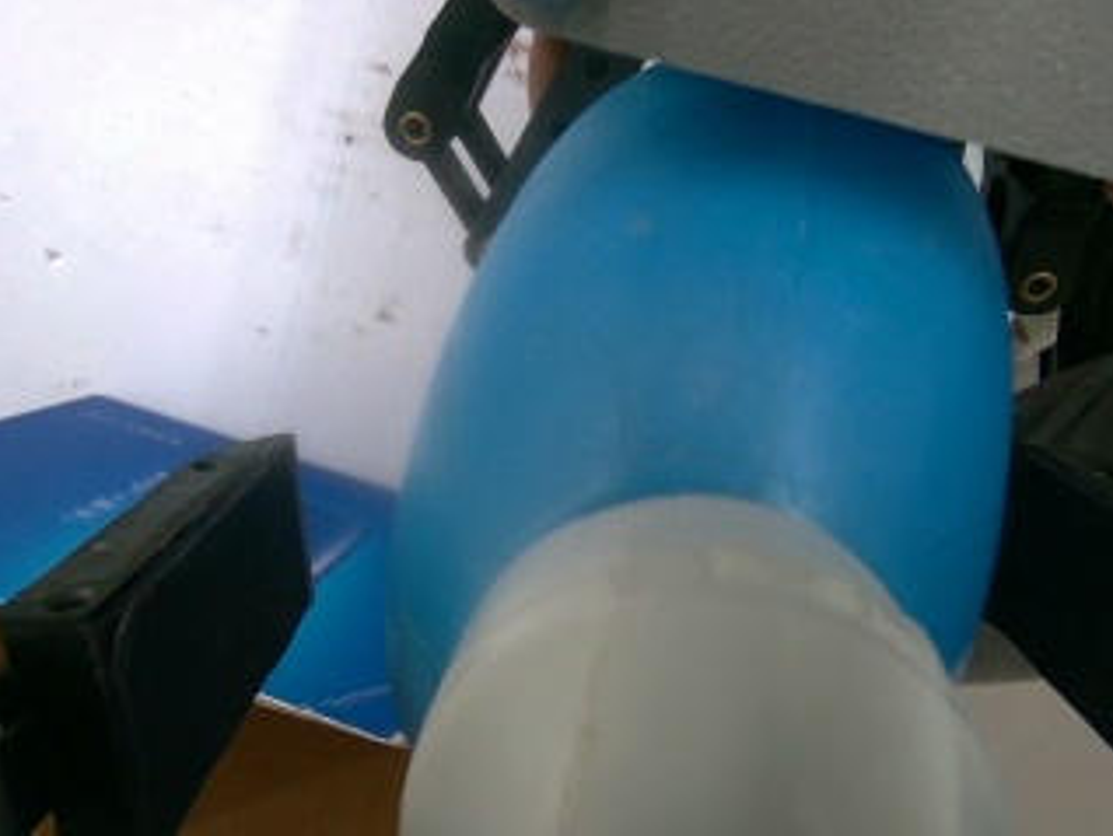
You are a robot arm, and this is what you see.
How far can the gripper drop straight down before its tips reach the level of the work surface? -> About 0.229 metres
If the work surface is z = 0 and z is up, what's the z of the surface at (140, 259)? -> About 0.000 metres
